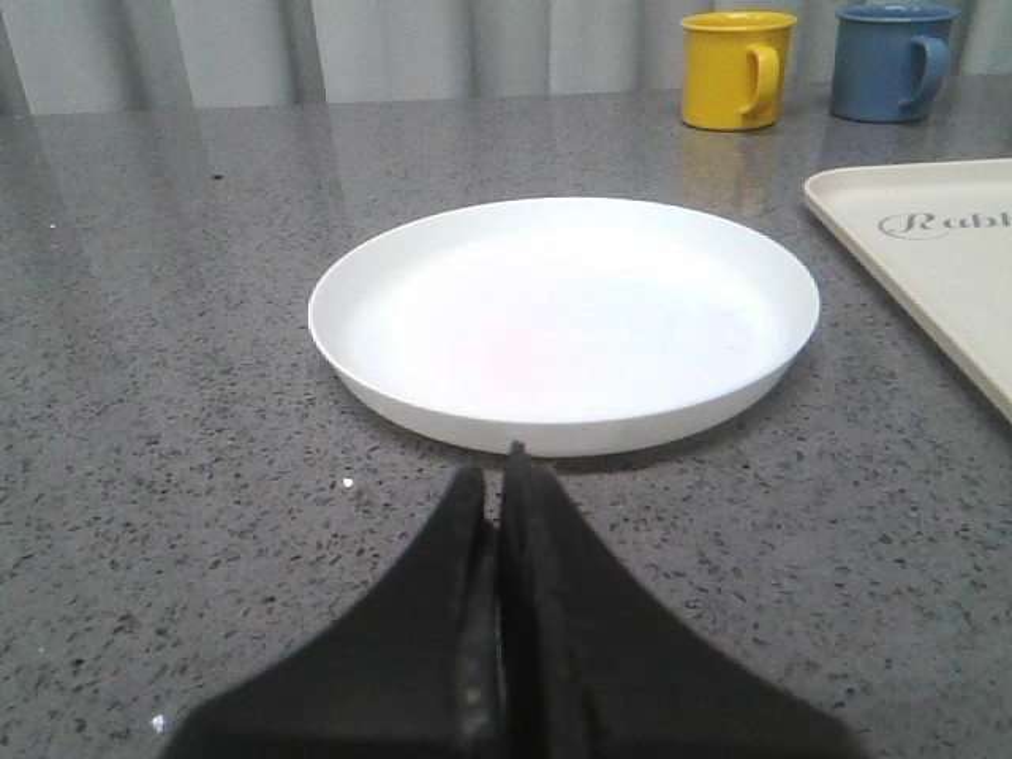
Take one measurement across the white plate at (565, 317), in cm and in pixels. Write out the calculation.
Actual size ≈ 16.9 cm
Opposite edges: (309, 327), (816, 327)
Size in pixels = 816 - 309 = 507 px
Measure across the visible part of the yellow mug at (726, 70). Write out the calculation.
Actual size ≈ 6.8 cm
Opposite edges: (685, 70), (783, 70)
Size in pixels = 783 - 685 = 98 px
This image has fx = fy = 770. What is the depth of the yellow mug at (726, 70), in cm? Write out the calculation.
Distance = focal length · actual size / size in pixels = 770 · 6.8 / 98 = 53.4 cm
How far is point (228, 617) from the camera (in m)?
0.184
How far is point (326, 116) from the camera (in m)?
0.649
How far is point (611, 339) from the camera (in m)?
0.288
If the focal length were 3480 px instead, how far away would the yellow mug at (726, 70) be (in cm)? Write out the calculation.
Distance = focal length · actual size / size in pixels = 3480 · 6.8 / 98 = 241.5 cm
